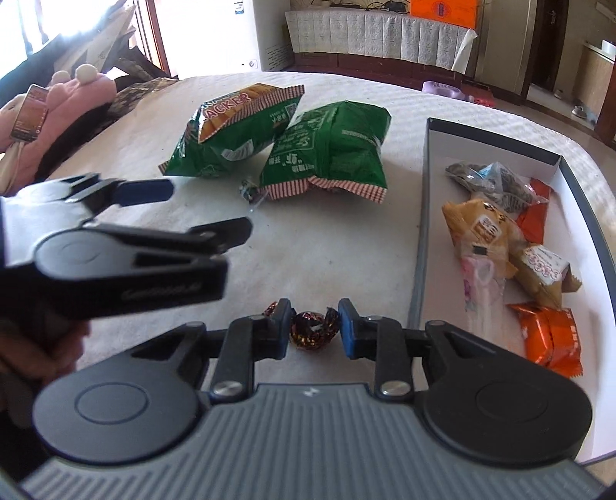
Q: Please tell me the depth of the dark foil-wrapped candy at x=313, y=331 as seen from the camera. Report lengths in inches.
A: Close to 5 in.
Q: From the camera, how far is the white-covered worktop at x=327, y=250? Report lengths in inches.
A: The depth is 8 in.
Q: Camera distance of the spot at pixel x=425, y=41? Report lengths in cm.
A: Its depth is about 132 cm.
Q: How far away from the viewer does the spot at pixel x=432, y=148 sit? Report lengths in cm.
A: Depth: 28 cm.
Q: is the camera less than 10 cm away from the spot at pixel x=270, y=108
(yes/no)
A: no
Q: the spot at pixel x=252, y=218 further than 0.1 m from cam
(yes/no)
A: yes
